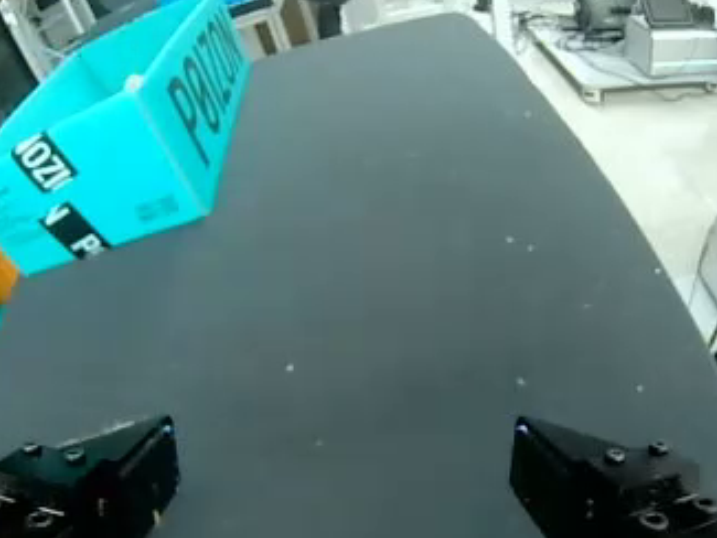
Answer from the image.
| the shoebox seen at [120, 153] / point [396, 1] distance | 312.9 cm |
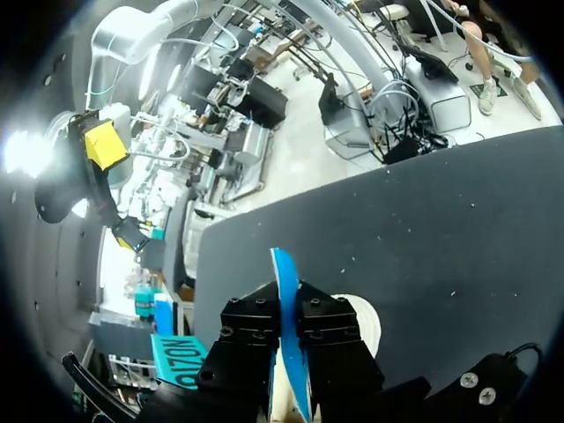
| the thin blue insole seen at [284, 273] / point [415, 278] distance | 11.9 cm |
